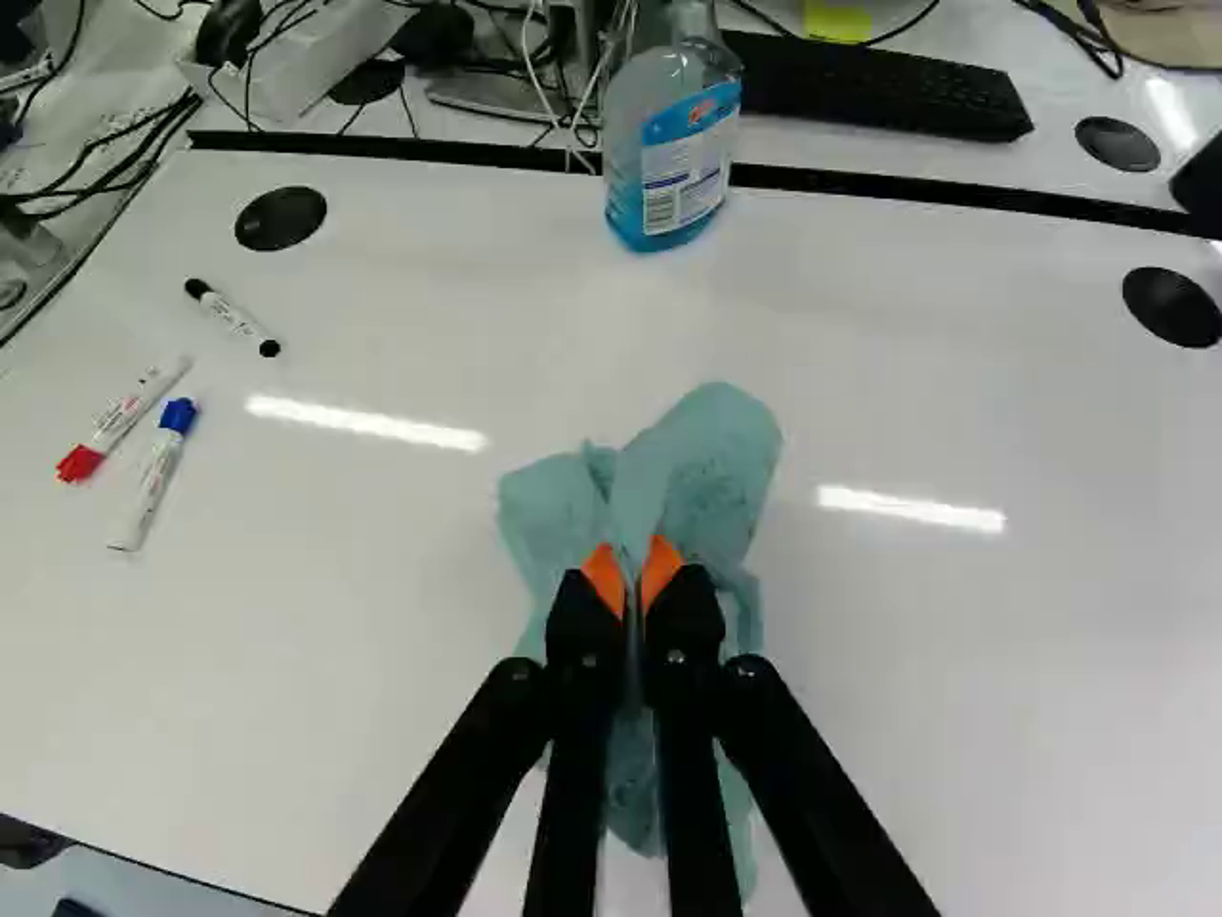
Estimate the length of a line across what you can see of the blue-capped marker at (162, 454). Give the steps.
True size ≈ 12.0 cm
Edges: (123, 549), (186, 397)
Apparent size = √((186 − 123)² + (549 − 397)²) = 165 px
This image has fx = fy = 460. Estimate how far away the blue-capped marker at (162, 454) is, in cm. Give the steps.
Distance from the camera = focal length × true size ÷ apparent size = 460 × 12.0 ÷ 165 = 33.5 cm
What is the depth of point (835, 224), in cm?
42.6
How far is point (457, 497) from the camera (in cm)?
33.2
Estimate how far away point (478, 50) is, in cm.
50.3
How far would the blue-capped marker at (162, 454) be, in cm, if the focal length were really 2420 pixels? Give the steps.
Distance from the camera = focal length × true size ÷ apparent size = 2420 × 12.0 ÷ 165 = 176.0 cm
